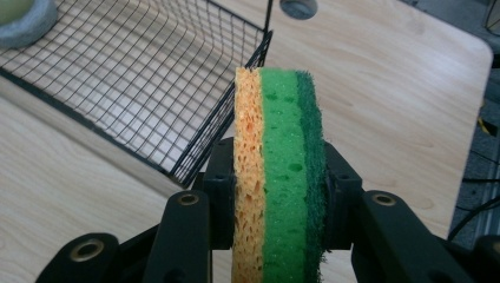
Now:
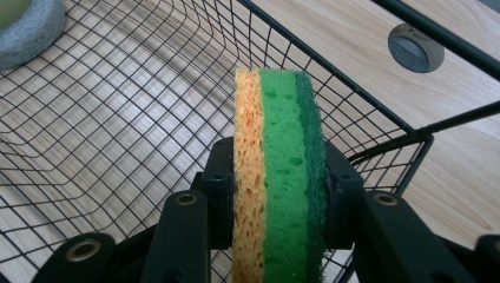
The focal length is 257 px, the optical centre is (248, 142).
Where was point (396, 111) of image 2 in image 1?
[288, 44]
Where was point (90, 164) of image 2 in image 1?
[88, 97]
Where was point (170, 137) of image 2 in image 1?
[139, 76]
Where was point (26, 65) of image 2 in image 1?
[35, 43]
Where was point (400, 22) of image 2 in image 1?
out of view
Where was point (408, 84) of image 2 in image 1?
[295, 27]
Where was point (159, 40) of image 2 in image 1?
[124, 18]
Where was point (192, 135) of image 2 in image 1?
[154, 73]
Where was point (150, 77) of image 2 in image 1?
[121, 42]
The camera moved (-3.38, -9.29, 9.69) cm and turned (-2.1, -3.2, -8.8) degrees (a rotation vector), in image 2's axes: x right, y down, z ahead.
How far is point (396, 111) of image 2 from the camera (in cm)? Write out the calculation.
In image 1: (288, 44)
Lens distortion: small
With the camera's turn undone = (288, 44) rotated by (2.1, 3.2, 8.8) degrees = (319, 40)
Disparity in x = 319 − 396 = -77 px
Pixels from centre = 319 − 248 = 71 px
Depth = (focal length × move right − pixels from centre × move ahead) / disparity = (257 × (-3.38) − 71 × 9.69) / (-77) = (-868.66 − 687.99) / (-77) = -1556.65 / (-77) = 20.2 cm
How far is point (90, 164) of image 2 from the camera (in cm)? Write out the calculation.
In image 1: (88, 97)
Lens distortion: small
With the camera's turn undone = (88, 97) rotated by (2.1, 3.2, 8.8) degrees = (115, 66)
Disparity in y = 66 − 164 = -98 px
Pixels from centre = 66 − 142 = -76 px
Depth = (focal length × move down − pixels from centre × move ahead) / disparity = (257 × (-9.29) − (-76) × 9.69) / (-98) = (-2387.53 − (-736.44)) / (-98) = -1651.09 / (-98) = 16.8 cm
